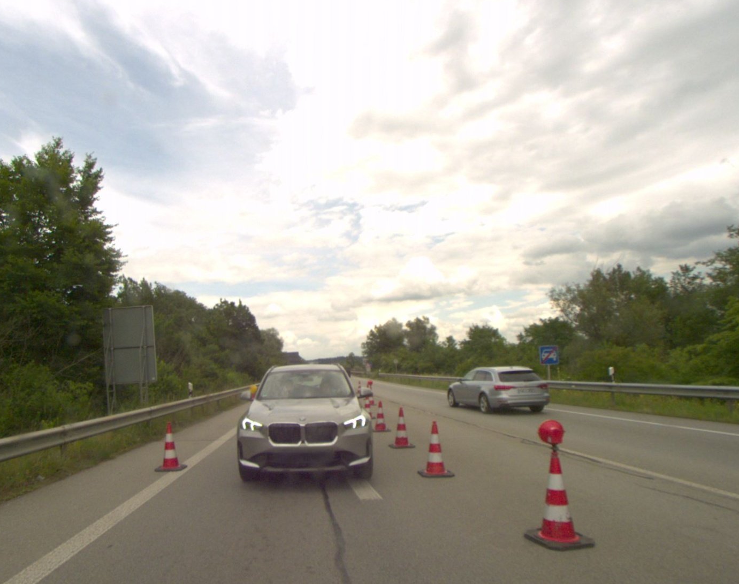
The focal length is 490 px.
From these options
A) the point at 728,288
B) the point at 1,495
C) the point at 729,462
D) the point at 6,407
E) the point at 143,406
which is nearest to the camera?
the point at 1,495

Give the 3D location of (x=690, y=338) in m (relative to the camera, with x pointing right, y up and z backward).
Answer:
(39.63, -6.59, -68.23)

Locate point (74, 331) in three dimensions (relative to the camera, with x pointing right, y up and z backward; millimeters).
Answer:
(-8744, -1088, -13241)

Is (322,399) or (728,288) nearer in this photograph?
(322,399)

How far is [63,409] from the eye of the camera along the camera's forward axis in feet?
35.3

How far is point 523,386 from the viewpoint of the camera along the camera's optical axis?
45.5 ft

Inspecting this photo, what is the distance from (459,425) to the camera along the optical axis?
43.6ft

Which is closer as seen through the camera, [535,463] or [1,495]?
[1,495]

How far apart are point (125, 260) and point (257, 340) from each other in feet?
115

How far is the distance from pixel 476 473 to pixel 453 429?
5.24 metres

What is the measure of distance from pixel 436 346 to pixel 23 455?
6954 cm

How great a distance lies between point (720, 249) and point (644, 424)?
7373 centimetres

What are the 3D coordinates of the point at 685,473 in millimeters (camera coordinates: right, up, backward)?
(4453, -2657, -7394)

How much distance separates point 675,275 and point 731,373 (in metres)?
56.6

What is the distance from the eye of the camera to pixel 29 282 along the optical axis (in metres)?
12.7

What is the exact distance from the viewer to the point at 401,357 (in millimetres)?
76579

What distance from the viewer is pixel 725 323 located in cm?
1709

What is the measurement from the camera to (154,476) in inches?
278

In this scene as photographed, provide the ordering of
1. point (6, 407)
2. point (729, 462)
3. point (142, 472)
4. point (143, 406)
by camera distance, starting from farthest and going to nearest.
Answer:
1. point (143, 406)
2. point (6, 407)
3. point (729, 462)
4. point (142, 472)

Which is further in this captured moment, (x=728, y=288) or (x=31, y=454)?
(x=728, y=288)

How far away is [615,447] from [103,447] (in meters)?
9.81

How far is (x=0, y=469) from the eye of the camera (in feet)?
17.9

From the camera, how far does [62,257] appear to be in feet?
47.0
